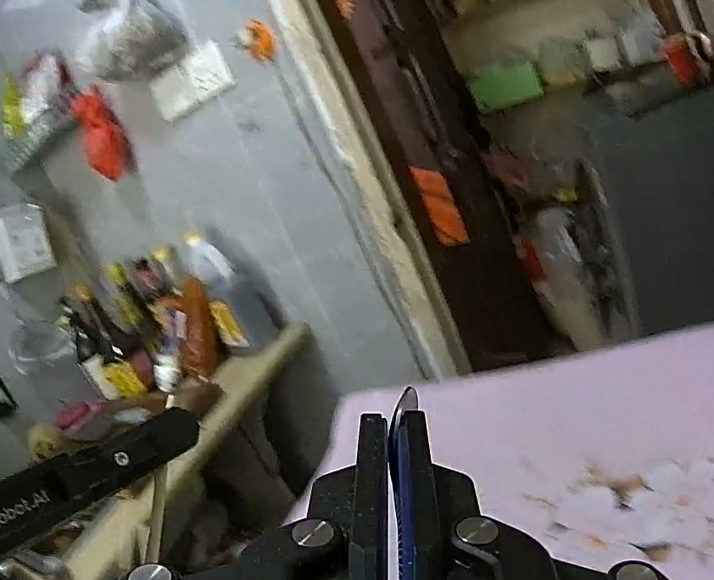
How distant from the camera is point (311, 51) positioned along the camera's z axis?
0.76m

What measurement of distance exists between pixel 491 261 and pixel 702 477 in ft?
4.32

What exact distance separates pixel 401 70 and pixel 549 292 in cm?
87.1

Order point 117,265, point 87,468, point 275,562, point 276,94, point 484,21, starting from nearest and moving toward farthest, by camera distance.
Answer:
point 275,562, point 87,468, point 276,94, point 117,265, point 484,21

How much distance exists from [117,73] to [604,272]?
1.54 metres

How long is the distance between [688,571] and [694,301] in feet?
3.17

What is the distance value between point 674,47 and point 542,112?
0.88 m

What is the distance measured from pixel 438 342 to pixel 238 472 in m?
0.54

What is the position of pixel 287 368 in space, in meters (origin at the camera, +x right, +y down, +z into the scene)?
(-0.145, 0.163, 1.078)

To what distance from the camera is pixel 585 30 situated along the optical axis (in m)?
1.66

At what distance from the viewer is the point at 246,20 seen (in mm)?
765

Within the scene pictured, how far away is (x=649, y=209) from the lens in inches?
38.83

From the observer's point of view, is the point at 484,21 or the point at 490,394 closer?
the point at 490,394

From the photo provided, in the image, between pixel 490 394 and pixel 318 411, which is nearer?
pixel 490 394

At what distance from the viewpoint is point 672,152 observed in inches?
36.16

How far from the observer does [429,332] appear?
924mm

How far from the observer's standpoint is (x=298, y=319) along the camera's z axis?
1.00 metres

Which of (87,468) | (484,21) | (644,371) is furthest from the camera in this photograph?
(484,21)

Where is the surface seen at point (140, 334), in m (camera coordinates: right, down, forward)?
(-0.456, 0.092, 1.029)

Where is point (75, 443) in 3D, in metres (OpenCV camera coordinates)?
(-0.546, 0.293, 0.874)

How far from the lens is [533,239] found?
1.67 metres

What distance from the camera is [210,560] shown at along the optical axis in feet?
3.12
